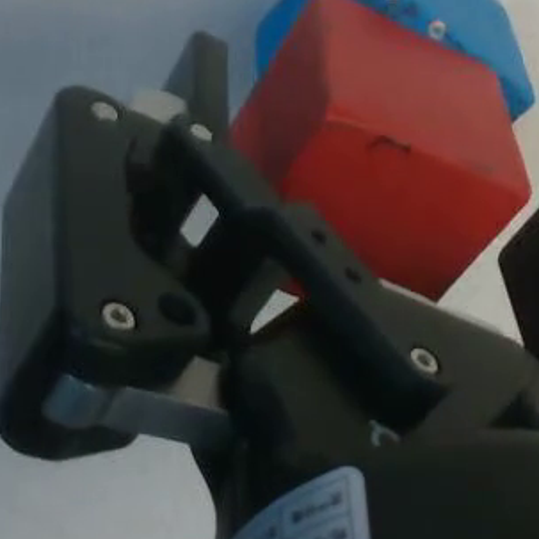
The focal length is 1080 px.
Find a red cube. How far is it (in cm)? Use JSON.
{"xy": [376, 125], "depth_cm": 21.3}
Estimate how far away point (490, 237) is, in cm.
23.1
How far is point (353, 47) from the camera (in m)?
0.231
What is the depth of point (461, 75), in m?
0.247
